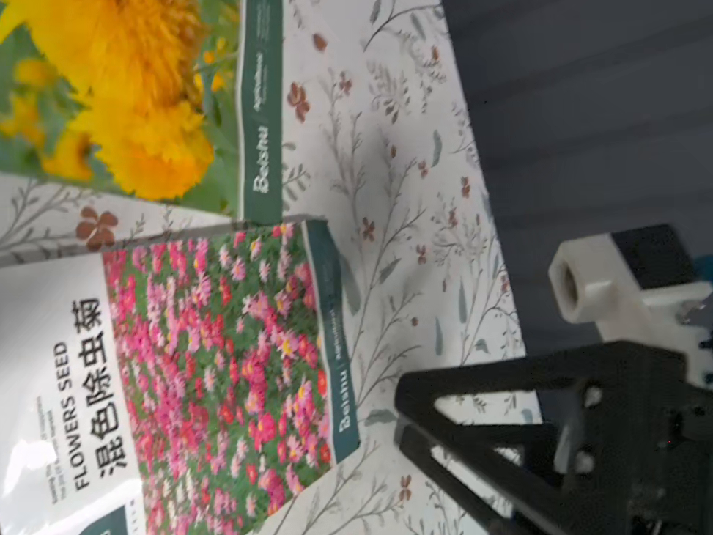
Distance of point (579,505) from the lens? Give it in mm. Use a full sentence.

Along the camera's viewing axis, point (579,505) is 176 mm out.

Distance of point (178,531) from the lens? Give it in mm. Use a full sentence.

Along the camera's viewing axis, point (178,531) is 164 mm out.

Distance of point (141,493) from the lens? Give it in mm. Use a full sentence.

Along the camera's viewing axis, point (141,493) is 151 mm out.

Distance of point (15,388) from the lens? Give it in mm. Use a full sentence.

Along the camera's viewing axis, point (15,388) is 118 mm out.

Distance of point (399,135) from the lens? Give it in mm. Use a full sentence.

Along the camera's viewing axis, point (399,135) is 327 mm out.

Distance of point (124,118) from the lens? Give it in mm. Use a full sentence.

Along the camera's viewing axis, point (124,118) is 156 mm out.

